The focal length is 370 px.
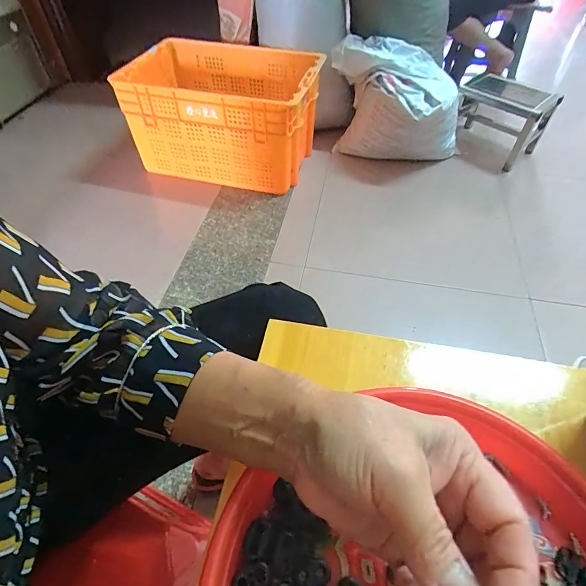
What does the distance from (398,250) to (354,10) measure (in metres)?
1.04

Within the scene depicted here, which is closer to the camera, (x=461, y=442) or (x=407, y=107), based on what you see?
(x=461, y=442)

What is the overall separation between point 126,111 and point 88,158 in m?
0.55

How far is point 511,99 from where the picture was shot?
1.31 metres

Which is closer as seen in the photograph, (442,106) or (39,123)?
(442,106)

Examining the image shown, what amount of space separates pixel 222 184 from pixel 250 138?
0.24 metres

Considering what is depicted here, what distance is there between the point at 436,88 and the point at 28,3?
1751 millimetres

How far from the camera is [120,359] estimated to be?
0.25 m

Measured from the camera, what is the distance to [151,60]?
129.2cm

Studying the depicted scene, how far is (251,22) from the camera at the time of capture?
134.5 cm

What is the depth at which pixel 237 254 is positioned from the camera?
110.8 centimetres

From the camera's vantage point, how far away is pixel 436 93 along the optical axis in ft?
4.07

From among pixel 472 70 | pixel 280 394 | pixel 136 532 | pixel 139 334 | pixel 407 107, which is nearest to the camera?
pixel 280 394

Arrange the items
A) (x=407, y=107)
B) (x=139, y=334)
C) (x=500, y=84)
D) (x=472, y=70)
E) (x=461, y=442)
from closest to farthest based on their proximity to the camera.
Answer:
(x=461, y=442) → (x=139, y=334) → (x=407, y=107) → (x=500, y=84) → (x=472, y=70)

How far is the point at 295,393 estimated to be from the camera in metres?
0.20

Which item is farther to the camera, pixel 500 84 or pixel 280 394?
pixel 500 84

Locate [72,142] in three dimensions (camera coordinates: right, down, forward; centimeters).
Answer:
(-96.2, -65.3, 162.3)

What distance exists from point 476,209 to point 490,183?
140 mm

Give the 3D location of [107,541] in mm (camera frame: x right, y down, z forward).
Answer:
(-196, 262, 394)

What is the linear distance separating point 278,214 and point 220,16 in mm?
843

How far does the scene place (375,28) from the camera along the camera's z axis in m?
1.46

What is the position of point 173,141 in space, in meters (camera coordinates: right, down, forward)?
(-0.392, -0.497, 1.224)

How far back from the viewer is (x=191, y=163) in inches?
50.54
